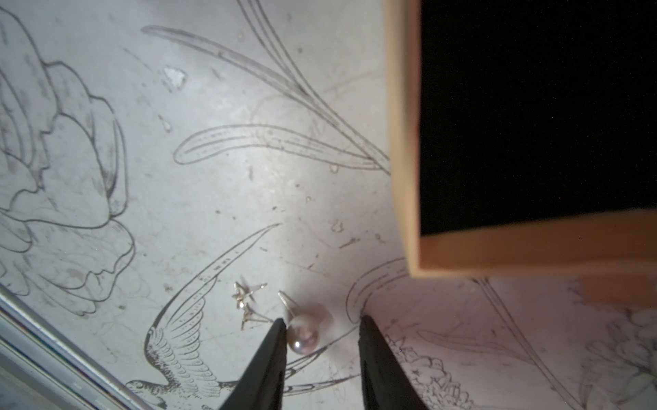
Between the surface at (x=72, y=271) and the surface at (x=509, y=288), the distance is 18 centimetres.
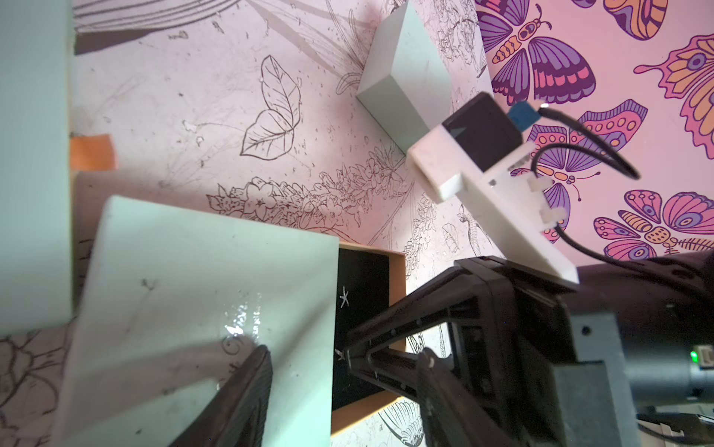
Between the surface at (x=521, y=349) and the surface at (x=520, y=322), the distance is 1 centimetre.
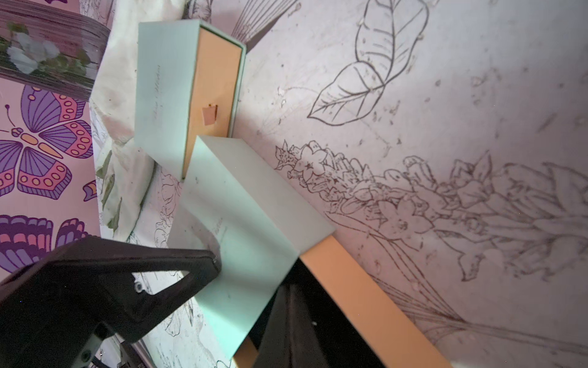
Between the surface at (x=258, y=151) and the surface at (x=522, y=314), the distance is 14 centimetres.
